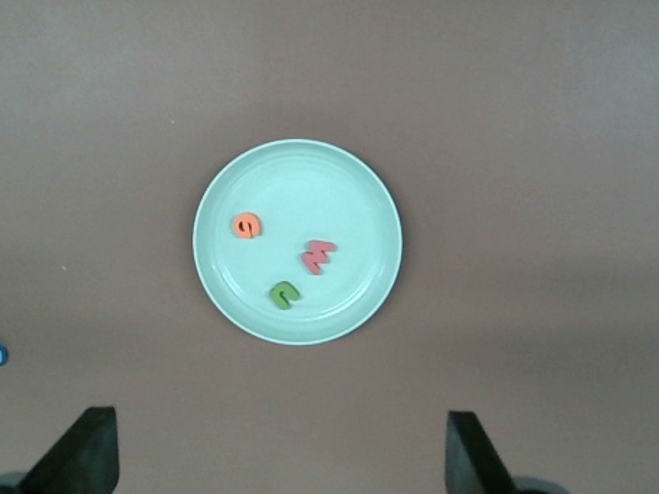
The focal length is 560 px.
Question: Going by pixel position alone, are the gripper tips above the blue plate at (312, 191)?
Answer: no

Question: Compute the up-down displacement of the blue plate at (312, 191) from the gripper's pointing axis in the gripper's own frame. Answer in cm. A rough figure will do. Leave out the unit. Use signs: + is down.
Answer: -4

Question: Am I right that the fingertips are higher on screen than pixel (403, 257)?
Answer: no

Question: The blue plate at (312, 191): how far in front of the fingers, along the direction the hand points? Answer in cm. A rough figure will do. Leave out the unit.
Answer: 39

